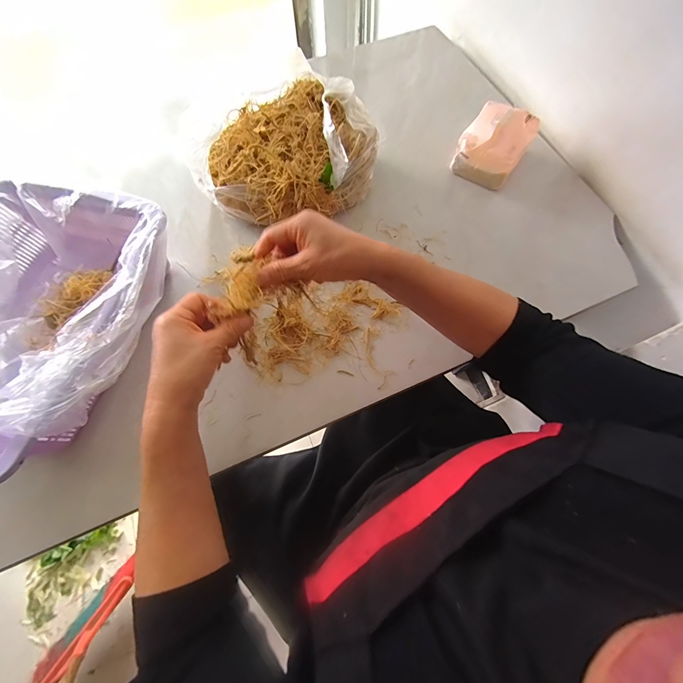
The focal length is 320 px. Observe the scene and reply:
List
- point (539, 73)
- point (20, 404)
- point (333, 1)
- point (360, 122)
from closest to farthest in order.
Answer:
point (20, 404) → point (360, 122) → point (539, 73) → point (333, 1)

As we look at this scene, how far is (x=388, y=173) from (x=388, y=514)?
0.512m

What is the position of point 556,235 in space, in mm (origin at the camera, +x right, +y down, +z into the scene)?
(334, -165, 501)

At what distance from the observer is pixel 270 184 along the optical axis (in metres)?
0.425

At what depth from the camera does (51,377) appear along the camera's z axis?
1.013 ft

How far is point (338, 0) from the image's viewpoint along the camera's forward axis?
1.030 metres

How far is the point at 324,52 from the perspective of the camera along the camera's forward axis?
116.9 centimetres

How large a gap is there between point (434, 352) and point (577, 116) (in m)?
0.458

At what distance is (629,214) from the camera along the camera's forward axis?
512mm

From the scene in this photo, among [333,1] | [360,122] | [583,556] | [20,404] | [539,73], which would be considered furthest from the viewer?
[333,1]

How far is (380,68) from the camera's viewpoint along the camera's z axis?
0.662 meters

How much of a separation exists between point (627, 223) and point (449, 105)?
37.0 cm

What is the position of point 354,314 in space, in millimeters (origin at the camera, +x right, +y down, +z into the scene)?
(19, -38, 454)

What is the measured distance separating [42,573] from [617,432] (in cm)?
141.0

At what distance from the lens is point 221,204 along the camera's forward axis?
463mm

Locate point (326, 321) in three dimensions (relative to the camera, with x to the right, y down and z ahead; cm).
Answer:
(-2.0, -2.8, 45.1)

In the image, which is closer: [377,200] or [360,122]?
[360,122]

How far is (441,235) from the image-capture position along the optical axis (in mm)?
506

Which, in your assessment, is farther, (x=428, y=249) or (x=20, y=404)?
(x=428, y=249)

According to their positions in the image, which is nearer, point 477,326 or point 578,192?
point 477,326

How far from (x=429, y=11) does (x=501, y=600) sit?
45.35 inches

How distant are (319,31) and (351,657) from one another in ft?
5.249

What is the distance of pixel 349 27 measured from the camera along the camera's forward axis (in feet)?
3.444
